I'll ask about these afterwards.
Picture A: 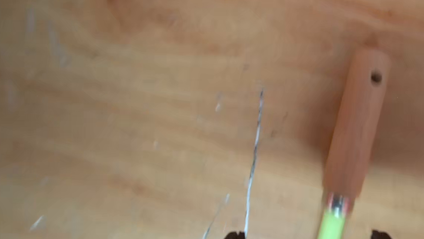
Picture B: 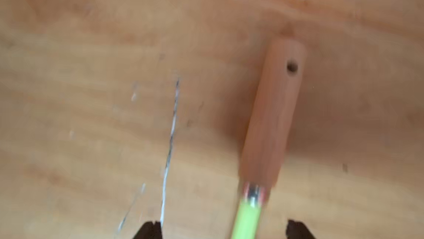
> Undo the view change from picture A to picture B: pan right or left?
Left
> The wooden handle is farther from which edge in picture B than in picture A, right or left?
Right
